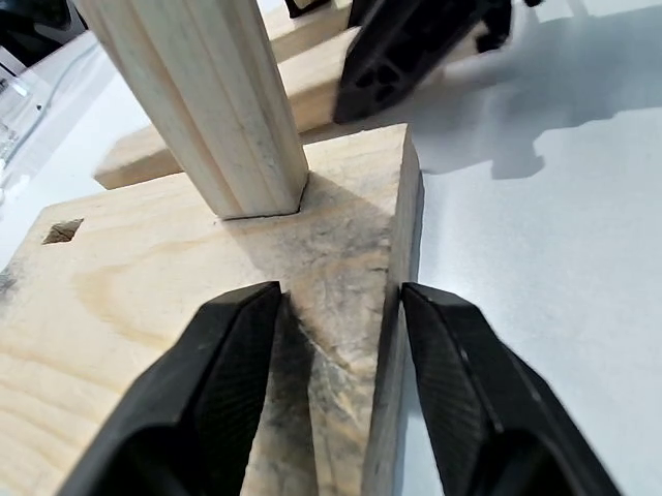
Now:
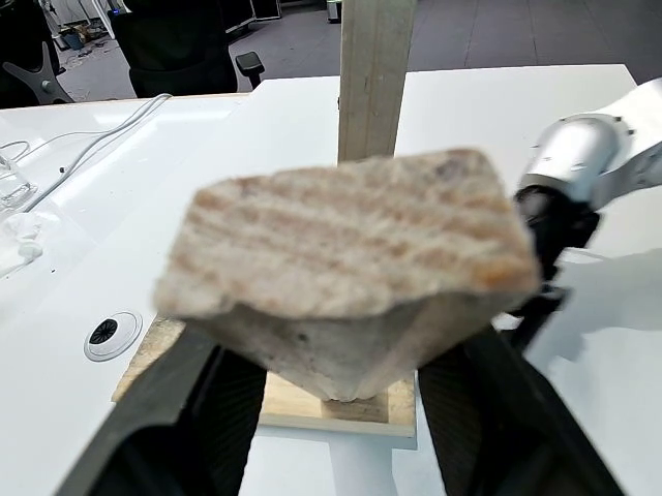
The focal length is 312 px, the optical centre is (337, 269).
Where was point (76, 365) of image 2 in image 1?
out of view
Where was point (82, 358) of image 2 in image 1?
out of view
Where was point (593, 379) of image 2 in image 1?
out of view
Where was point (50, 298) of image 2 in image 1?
out of view
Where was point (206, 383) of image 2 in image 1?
on the gripper
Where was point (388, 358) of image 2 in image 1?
moved
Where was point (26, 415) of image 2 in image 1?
out of view
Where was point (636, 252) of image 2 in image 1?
out of view
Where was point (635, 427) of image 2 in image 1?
out of view
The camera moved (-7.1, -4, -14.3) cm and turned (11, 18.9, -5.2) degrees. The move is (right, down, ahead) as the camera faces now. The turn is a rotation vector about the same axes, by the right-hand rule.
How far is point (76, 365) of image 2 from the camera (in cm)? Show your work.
Same point in image 1: out of view, so can't triangulate
Depth by eye ≈ 25.0 cm
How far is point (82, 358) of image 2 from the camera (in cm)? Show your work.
Same point in image 1: out of view, so can't triangulate
Depth by eye ≈ 25.4 cm
